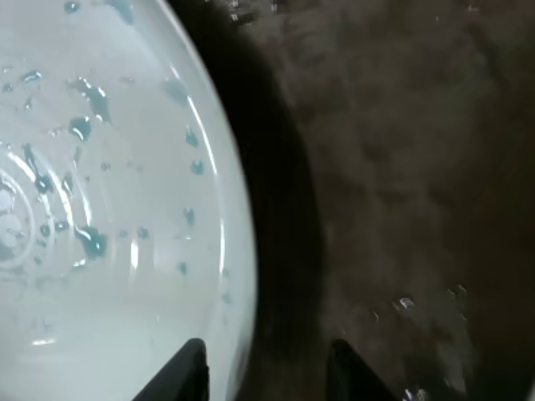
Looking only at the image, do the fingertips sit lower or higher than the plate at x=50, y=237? Lower
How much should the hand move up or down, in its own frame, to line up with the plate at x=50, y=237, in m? Up: 0.008 metres
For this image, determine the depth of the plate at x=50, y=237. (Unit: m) 0.127 metres
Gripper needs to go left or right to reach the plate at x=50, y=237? Left
